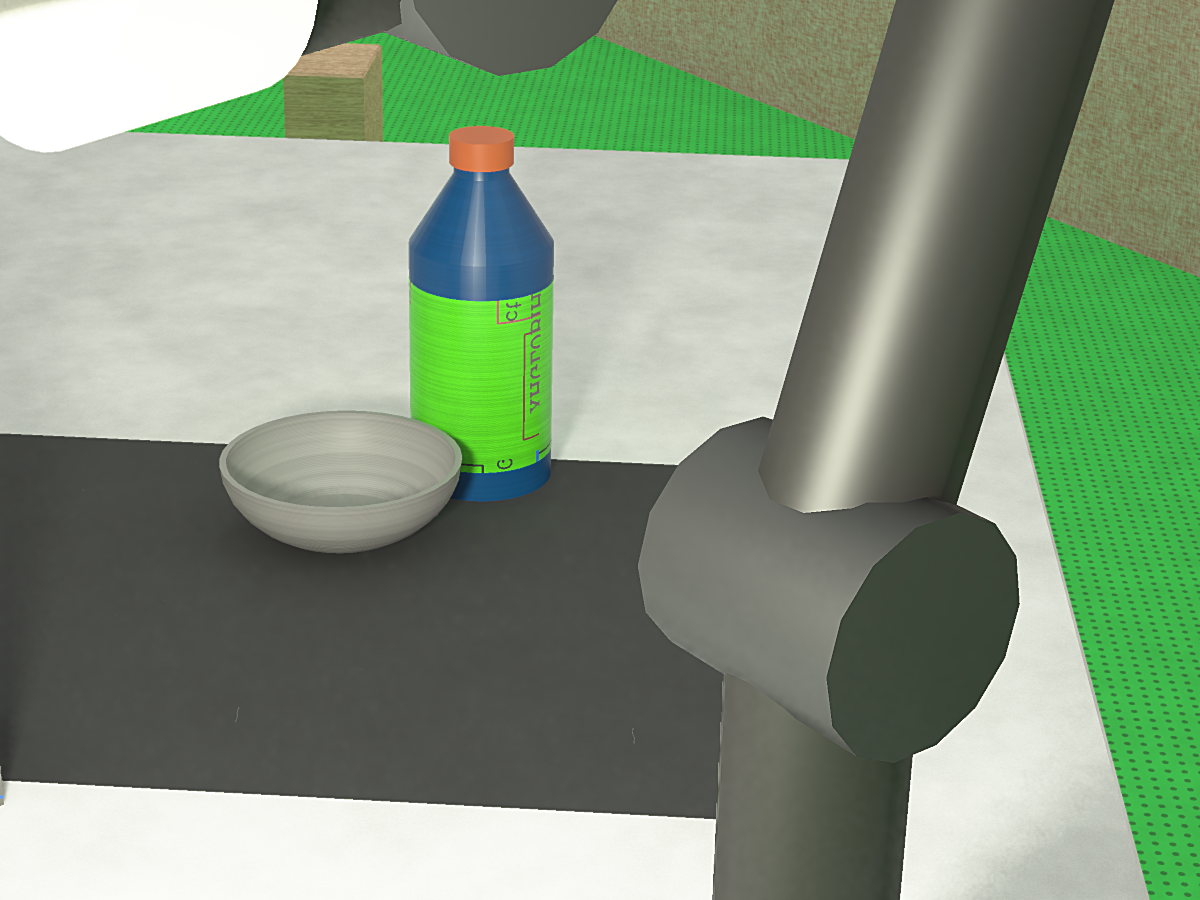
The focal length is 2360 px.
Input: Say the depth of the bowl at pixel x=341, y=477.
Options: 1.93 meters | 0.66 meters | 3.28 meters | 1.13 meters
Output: 1.13 meters
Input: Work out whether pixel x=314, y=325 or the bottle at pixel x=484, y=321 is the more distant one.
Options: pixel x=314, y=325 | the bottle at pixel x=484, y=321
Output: pixel x=314, y=325
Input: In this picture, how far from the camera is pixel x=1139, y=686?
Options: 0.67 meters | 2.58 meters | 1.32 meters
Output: 2.58 meters
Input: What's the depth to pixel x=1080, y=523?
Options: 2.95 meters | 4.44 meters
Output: 2.95 meters
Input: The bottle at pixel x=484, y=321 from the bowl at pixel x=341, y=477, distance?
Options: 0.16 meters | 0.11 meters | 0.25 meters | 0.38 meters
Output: 0.11 meters
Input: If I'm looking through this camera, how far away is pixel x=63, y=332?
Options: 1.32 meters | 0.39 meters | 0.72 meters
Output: 1.32 meters
